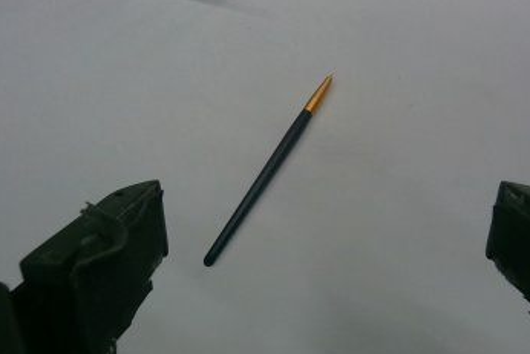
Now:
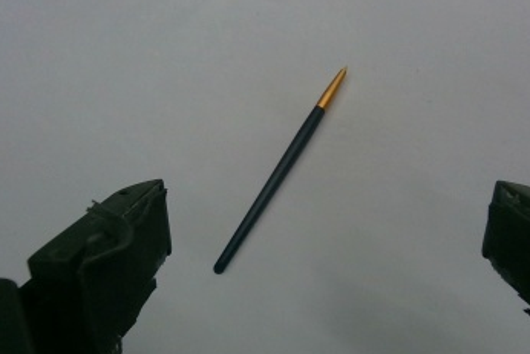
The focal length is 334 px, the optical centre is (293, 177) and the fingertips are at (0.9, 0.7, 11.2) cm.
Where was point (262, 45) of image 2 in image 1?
[253, 56]
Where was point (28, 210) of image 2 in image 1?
[24, 213]
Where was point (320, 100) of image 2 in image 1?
[308, 104]
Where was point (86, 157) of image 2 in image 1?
[82, 160]
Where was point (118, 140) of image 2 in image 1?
[114, 144]
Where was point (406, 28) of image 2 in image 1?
[389, 40]
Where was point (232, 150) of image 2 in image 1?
[223, 152]
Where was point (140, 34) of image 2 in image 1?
[137, 47]
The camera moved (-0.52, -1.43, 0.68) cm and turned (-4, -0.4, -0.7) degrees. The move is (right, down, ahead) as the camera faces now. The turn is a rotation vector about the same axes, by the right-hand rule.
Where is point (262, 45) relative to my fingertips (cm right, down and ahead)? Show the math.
Match in image 1: (253, 56)
Lens distortion: small
Without the rotation = (253, 56) rotated by (4, 0.4, 0.7) degrees = (256, 29)
Shift in y = 29 - 45 = -16 px
Pixels from centre = 29 - 177 = -148 px
Depth = (focal length × move down - pixels from centre × move ahead) / shift = (334 × (-1.43) - (-148) × 0.68) / (-16) = (-477.62 - (-100.64)) / (-16) = -376.98 / (-16) = 23.6 cm
Right of the camera = (x - centre x) × depth / focal length = (262 - 293) × 23.6 / 334 = -2.2 cm
Down from the camera = (y - centre y) × depth / focal length = (45 - 177) × 23.6 / 334 = -9.3 cm
From the fingertips = (right, down, depth) - fingertips = (-2.2, -9.3, 23.6) - (0.9, 0.7, 11.2) = (-3.1, -10.0, 12.4) cm
Between the fingers? no
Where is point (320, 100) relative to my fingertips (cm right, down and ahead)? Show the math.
Match in image 1: (308, 104)
Lens distortion: small
Without the rotation = (308, 104) rotated by (4, 0.4, 0.7) degrees = (312, 79)
Shift in y = 79 - 100 = -21 px
Pixels from centre = 79 - 177 = -98 px
Depth = (focal length × move down - pixels from centre × move ahead) / shift = (334 × (-1.43) - (-98) × 0.68) / (-21) = (-477.62 - (-66.64)) / (-21) = -410.98 / (-21) = 19.6 cm
Right of the camera = (x - centre x) × depth / focal length = (320 - 293) × 19.6 / 334 = 1.6 cm
Down from the camera = (y - centre y) × depth / focal length = (100 - 177) × 19.6 / 334 = -4.5 cm
From the fingertips = (right, down, depth) - fingertips = (1.6, -4.5, 19.6) - (0.9, 0.7, 11.2) = (0.7, -5.2, 8.4) cm
Between the fingers? no
